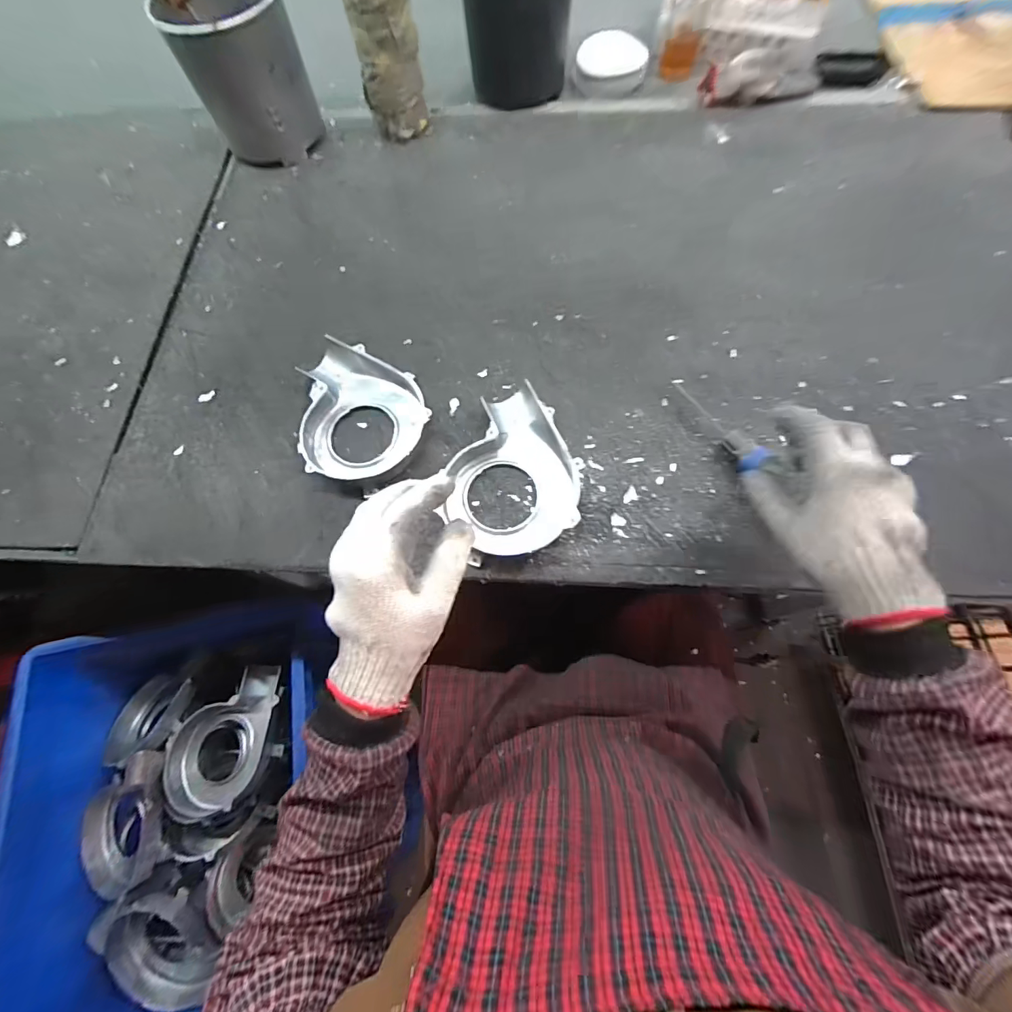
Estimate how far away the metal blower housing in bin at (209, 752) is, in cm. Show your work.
Endpoints: (247, 667), (204, 820)
Actual size ≈ 23.1 cm
Size in the image = √((247 - 204)² + (820 - 667)²) = 159 px
Focal length ≈ 450 px
Distance from the camera = focal length × actual size / size in the image = 450 × 23.1 / 159 = 65.4 cm
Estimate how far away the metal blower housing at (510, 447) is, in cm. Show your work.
Endpoints: (527, 379), (527, 554)
Actual size ≈ 19.7 cm
Size in the image = 554 - 379 = 175 px
Distance from the camera = focal length × actual size / size in the image = 450 × 19.7 / 175 = 50.7 cm
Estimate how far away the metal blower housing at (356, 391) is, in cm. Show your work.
Endpoints: (359, 346), (359, 481)
Actual size ≈ 16.3 cm
Size in the image = 481 - 346 = 135 px
Distance from the camera = focal length × actual size / size in the image = 450 × 16.3 / 135 = 54.3 cm
